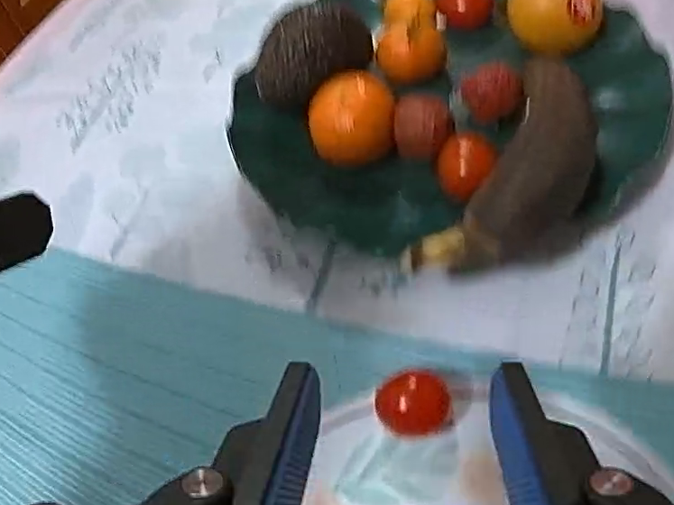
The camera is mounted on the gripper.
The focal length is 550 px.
Name the wider object in real life: the avocado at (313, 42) or the red tomato at (413, 400).

avocado

Moving the red tomato at (413, 400) toward the browned banana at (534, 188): is that a move to the left or to the right in this view?

right

Vertically in the image, from the red tomato at (413, 400) to the browned banana: up or down?

up

quick one: does the avocado move right or left to get to the browned banana?

right

On the screen, to get to the browned banana, which vertical direction does the avocado need to take?

down

